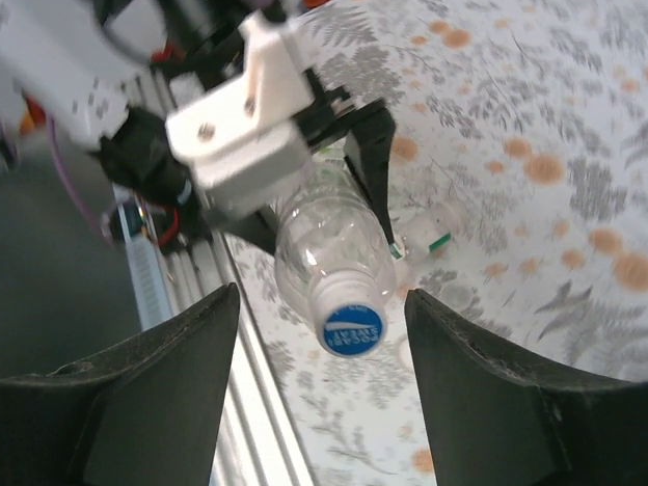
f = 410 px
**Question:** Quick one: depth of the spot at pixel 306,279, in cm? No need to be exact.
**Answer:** 18 cm.

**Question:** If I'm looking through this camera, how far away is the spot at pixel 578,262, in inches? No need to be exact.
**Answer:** 16 in.

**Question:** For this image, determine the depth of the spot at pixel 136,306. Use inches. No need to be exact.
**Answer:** 20 in.

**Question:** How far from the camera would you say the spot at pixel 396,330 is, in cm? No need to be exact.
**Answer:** 43 cm.

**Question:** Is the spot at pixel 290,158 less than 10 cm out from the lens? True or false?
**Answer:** False.

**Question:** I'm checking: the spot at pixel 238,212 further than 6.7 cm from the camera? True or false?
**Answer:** True.

